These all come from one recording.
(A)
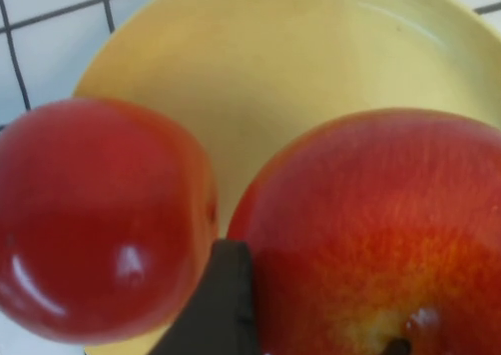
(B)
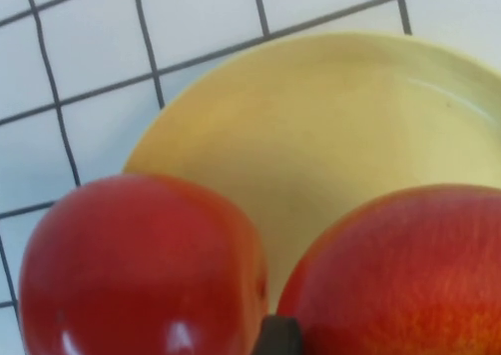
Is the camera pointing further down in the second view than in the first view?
No
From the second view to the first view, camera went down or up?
Down
